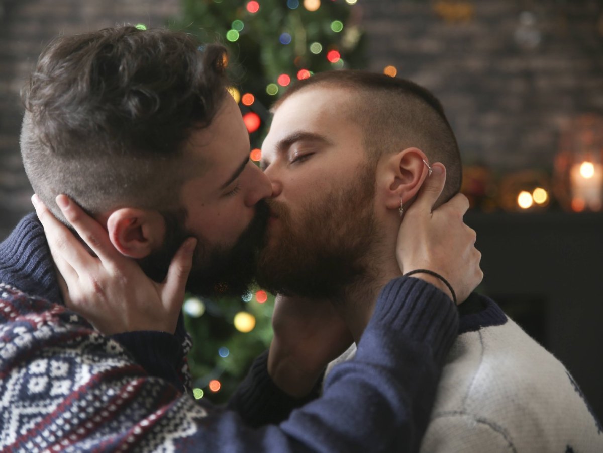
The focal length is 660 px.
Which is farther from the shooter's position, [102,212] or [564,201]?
[564,201]

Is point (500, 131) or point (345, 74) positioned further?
point (500, 131)

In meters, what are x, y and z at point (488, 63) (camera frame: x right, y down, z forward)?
(1.13, -0.98, 3.97)

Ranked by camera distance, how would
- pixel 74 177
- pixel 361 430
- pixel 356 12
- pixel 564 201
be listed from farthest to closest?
pixel 564 201, pixel 356 12, pixel 74 177, pixel 361 430

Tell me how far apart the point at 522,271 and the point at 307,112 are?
101 inches

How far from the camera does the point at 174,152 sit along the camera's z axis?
1.11m

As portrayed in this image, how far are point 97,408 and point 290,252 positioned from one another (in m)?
0.54

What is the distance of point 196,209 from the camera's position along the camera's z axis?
1.19 meters

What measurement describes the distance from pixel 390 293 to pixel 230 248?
35 cm

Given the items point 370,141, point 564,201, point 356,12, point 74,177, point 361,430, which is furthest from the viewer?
point 564,201

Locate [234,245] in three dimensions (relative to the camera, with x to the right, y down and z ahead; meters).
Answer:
(-0.13, 0.04, 1.27)

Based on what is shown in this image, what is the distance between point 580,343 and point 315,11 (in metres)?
2.31

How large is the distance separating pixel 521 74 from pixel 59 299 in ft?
11.5

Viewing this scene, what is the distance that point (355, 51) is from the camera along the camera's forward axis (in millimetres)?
2588

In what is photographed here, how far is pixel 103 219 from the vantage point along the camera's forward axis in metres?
1.14

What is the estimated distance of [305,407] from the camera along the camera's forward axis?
947 mm

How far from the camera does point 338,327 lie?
148 centimetres

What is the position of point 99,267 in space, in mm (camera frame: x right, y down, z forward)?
(-346, 69, 1123)

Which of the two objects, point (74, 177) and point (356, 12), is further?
point (356, 12)

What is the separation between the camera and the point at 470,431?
0.95 metres

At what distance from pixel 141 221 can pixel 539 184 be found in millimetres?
3098

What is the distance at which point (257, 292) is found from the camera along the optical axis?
231 cm

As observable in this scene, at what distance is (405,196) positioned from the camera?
1321 millimetres
